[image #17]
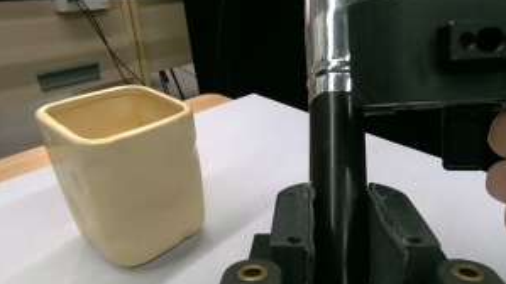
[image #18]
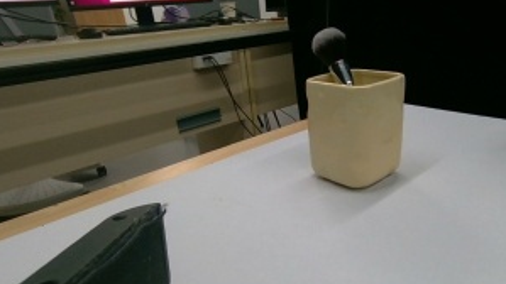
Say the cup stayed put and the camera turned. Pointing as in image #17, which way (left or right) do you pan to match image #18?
left
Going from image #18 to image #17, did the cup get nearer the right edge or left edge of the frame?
left edge
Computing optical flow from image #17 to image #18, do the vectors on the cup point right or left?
right
